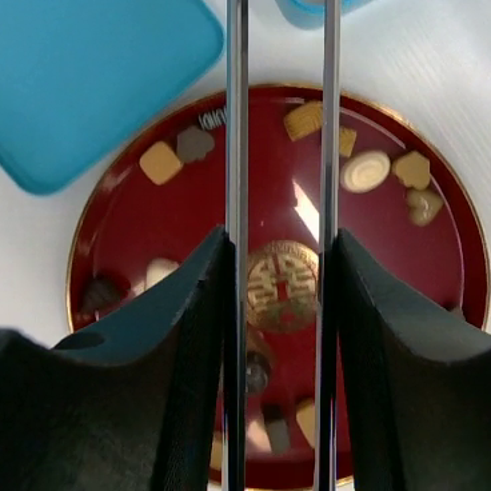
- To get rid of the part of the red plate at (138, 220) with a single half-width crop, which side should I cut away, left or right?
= left
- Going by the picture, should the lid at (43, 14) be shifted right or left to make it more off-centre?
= left
